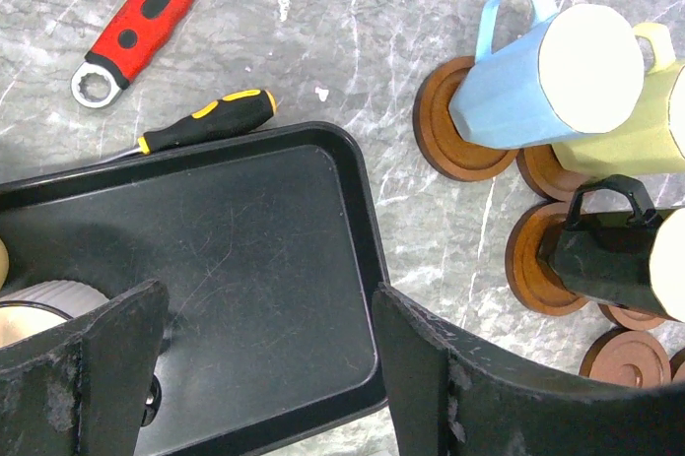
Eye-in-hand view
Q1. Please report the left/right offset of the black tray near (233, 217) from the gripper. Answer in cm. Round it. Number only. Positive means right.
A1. -4

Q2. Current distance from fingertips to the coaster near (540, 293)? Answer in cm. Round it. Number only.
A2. 36

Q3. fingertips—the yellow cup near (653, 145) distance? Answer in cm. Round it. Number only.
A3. 33

